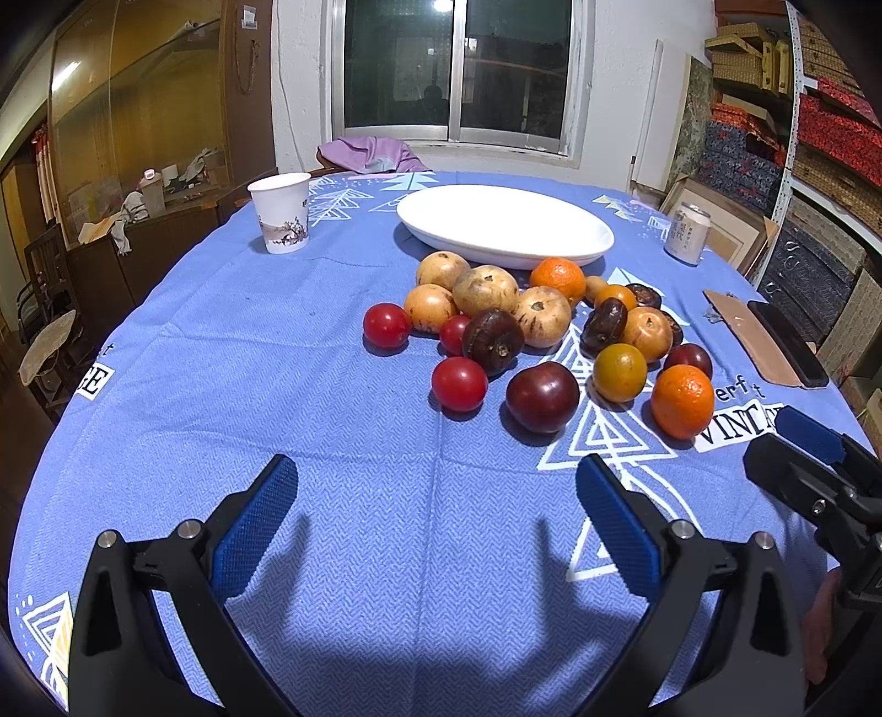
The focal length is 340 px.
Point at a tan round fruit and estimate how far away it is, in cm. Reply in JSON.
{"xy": [485, 287], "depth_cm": 21.1}
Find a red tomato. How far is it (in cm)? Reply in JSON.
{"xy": [457, 379], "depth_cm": 18.0}
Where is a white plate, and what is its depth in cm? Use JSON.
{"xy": [510, 228], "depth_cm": 40.2}
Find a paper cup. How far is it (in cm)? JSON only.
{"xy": [280, 197], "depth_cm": 29.9}
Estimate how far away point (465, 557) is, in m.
0.128
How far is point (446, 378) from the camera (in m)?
0.181
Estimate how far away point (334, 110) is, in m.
1.185
